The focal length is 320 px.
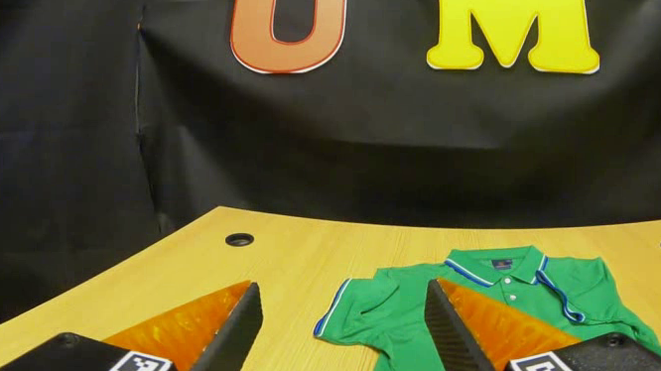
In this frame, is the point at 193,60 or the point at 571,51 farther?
the point at 193,60

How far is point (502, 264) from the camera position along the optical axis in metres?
0.410

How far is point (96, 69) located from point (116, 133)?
0.191 meters

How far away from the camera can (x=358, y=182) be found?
652mm

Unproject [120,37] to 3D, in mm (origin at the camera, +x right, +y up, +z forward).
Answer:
(-554, 396, 601)

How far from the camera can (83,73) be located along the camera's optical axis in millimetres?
544

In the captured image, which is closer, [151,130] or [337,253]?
[337,253]

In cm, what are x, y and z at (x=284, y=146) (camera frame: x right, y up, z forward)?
(-10.0, 9.3, 67.2)

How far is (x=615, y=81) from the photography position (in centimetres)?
40.0

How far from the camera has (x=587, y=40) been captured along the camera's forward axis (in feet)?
1.295

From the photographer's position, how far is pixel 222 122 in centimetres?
68.9

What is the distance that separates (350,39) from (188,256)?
1.764 feet

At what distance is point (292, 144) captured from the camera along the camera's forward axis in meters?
0.664

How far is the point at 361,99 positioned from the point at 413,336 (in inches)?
18.45

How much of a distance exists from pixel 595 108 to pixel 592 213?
0.264 metres

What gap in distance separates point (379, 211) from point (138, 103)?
68.2 centimetres

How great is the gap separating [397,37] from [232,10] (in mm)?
378

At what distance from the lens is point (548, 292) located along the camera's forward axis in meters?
0.323

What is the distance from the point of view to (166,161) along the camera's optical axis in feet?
2.516

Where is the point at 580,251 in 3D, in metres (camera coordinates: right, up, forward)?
(0.411, -0.151, 0.408)
